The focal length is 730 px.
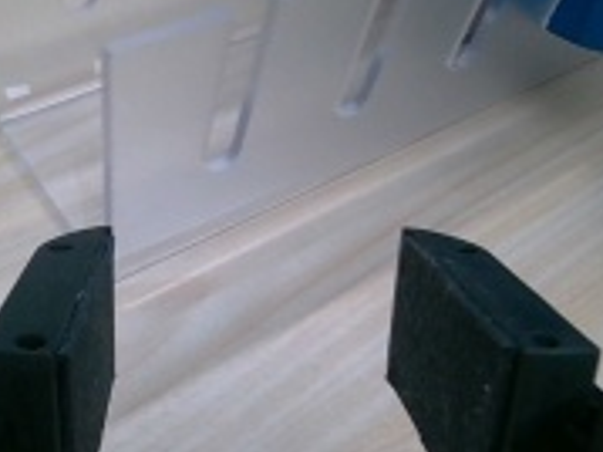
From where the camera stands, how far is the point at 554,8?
22.0 centimetres

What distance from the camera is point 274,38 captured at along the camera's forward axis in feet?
0.497

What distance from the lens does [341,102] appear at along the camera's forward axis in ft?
0.610

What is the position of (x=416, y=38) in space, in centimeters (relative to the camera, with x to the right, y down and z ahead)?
(2.7, -4.5, 18.6)

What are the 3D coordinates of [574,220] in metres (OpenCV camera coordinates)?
(0.076, -0.001, 0.219)

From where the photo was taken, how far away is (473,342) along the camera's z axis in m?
0.084

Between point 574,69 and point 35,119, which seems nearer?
point 35,119

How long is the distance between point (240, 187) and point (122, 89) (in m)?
0.055

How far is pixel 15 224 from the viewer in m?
0.179

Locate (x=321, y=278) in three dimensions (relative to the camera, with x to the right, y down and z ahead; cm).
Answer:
(0.5, 1.3, 18.8)

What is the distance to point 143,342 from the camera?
16.5 cm

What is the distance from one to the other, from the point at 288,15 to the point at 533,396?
97 mm

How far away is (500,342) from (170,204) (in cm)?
10.1

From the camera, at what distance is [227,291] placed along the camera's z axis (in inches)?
7.06

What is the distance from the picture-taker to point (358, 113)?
0.631 ft

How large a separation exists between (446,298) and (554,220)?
137 millimetres

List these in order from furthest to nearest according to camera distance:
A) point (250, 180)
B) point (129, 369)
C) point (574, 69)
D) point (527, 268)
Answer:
1. point (574, 69)
2. point (527, 268)
3. point (250, 180)
4. point (129, 369)

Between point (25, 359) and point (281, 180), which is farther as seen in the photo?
point (281, 180)

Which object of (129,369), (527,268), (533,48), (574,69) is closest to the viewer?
(129,369)

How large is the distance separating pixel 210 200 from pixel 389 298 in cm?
5.2

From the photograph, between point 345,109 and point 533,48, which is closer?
point 345,109

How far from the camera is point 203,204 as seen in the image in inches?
6.89

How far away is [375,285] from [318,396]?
1.46 inches
